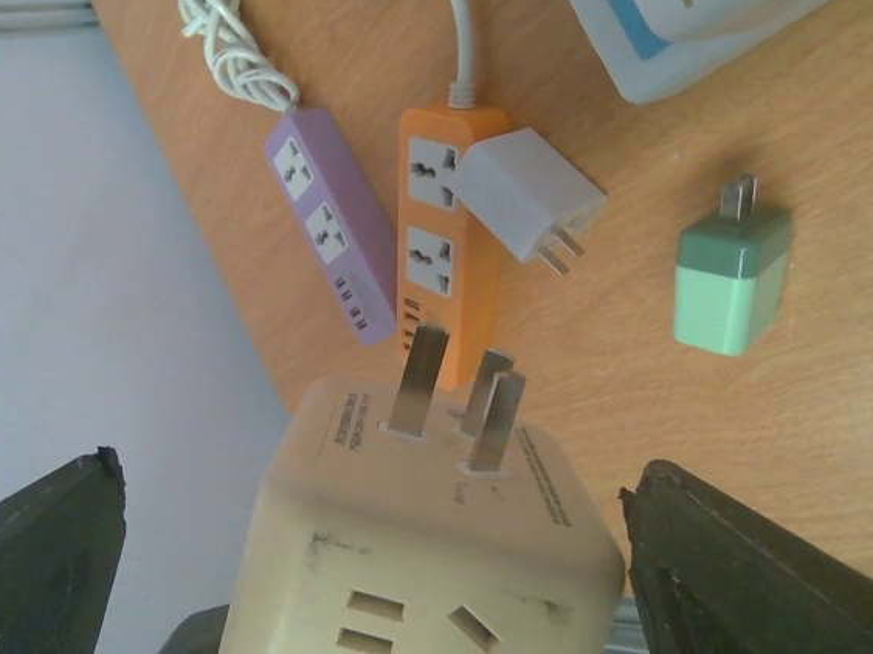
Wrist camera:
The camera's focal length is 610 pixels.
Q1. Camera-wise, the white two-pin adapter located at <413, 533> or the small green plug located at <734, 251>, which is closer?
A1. The white two-pin adapter.

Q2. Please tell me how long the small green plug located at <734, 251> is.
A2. 6.3 cm.

